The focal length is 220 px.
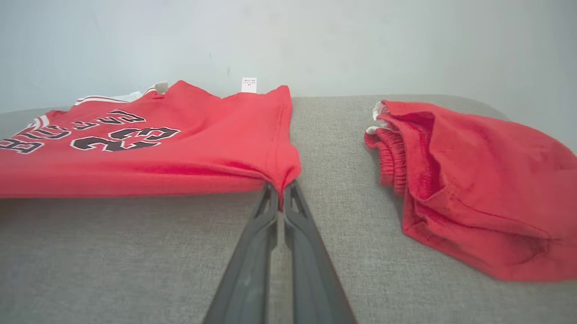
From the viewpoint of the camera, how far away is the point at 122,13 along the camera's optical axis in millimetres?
435

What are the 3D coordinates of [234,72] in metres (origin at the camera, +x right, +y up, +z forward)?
(-0.120, 0.239, 0.492)

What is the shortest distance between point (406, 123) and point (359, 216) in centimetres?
8.6

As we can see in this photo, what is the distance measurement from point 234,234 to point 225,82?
1.452ft

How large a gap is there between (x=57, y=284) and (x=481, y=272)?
0.30 metres

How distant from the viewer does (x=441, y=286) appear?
0.14 metres

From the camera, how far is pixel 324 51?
1.454ft

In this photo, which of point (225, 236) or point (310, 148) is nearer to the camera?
point (225, 236)

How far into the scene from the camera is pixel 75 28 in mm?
460

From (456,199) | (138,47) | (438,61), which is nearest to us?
(456,199)

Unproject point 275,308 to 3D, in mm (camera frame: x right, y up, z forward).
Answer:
(-8, -79, 134)

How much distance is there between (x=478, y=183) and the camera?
5.80 inches

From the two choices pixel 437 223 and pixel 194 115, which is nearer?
pixel 437 223

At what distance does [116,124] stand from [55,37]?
45.3 cm

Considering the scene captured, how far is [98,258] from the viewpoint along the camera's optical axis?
0.537ft

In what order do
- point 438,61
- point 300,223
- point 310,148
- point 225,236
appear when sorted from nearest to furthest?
1. point 300,223
2. point 225,236
3. point 310,148
4. point 438,61

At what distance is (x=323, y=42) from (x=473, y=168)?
39.1cm

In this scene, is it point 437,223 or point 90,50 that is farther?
point 90,50

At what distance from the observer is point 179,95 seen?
33.4 centimetres

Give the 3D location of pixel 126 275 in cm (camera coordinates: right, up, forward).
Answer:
(-11.5, -6.9, 15.5)

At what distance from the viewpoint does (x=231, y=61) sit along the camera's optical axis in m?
0.48

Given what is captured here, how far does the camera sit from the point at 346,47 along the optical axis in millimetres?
434
